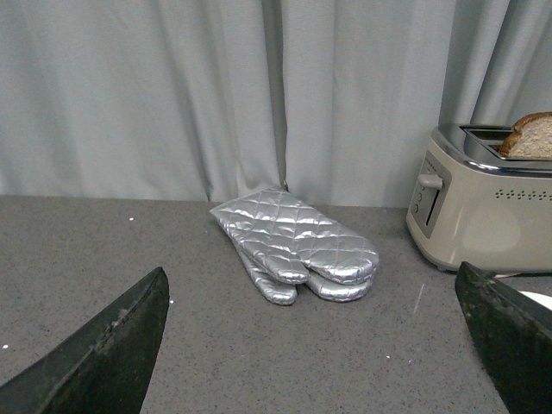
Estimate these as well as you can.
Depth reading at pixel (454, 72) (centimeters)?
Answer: roughly 56.0 cm
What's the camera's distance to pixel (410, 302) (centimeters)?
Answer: roughly 47.9 cm
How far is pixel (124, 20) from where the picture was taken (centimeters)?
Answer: roughly 51.6 cm
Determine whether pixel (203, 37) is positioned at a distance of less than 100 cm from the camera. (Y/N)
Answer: Y
